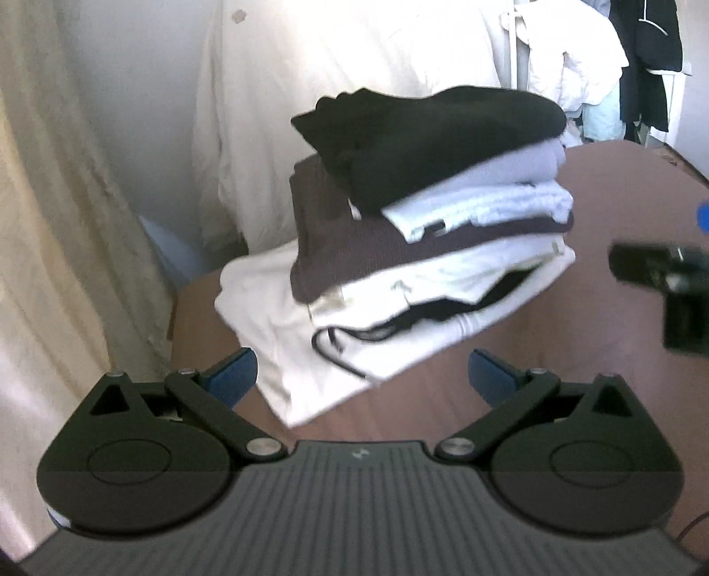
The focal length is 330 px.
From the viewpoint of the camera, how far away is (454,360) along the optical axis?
17.58 inches

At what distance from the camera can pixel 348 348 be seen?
447 millimetres

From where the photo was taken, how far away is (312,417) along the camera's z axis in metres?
0.416

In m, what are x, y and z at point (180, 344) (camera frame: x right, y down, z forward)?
(-0.331, 0.094, 0.551)

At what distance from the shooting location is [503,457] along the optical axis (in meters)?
0.060

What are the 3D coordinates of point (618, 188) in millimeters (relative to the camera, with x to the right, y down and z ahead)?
(732, -294, 681)

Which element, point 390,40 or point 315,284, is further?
point 390,40

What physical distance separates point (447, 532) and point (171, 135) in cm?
109.7

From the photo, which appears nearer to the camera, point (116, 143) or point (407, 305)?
point (407, 305)

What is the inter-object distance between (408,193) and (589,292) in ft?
1.324

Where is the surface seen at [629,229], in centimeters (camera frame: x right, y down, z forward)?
(63.4, -14.9, 57.0)

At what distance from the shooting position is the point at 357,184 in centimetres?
32.1

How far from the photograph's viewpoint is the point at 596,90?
0.850 meters

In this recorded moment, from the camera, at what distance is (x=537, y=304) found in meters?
0.487

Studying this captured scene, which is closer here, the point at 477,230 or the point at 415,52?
the point at 477,230

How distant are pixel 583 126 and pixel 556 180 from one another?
0.671 meters

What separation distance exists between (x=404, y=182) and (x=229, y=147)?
642 mm

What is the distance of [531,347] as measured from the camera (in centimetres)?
43.8

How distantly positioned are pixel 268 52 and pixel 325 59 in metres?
0.142

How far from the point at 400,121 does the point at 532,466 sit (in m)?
0.360

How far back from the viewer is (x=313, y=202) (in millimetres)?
426
